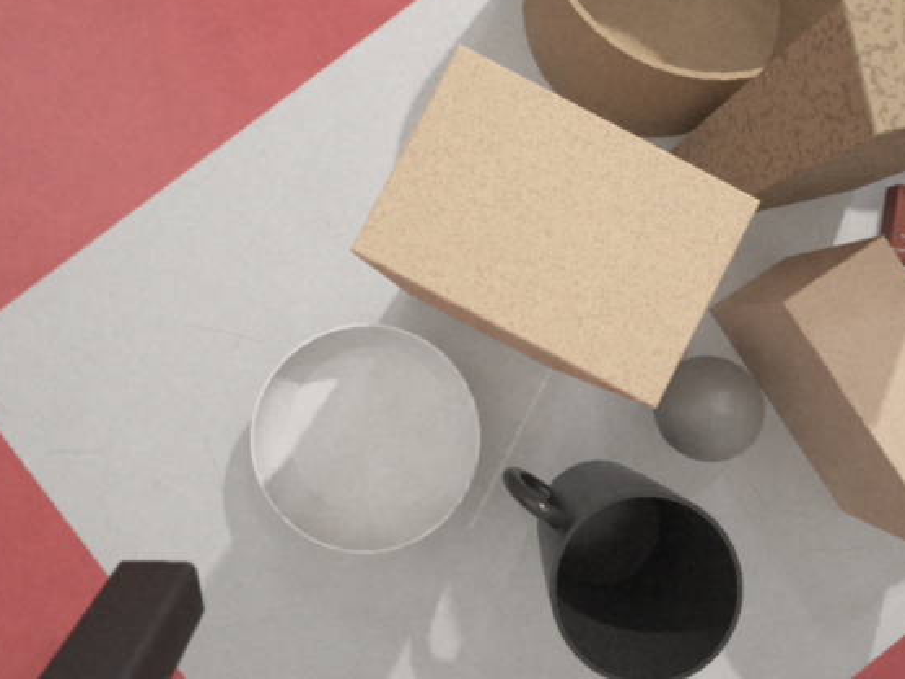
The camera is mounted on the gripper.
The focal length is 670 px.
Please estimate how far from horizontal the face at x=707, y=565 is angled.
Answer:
About 87 deg
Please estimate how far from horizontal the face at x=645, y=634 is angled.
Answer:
About 87 deg
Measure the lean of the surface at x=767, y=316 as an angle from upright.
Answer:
About 0 deg
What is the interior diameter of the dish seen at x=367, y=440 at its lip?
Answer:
About 13.9 centimeters
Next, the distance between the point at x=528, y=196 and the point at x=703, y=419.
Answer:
About 23.8 centimeters
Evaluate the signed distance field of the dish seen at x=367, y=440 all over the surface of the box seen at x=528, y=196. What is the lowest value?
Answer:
About 2.1 centimeters
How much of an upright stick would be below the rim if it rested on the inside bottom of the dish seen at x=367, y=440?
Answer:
About 3.1 centimeters
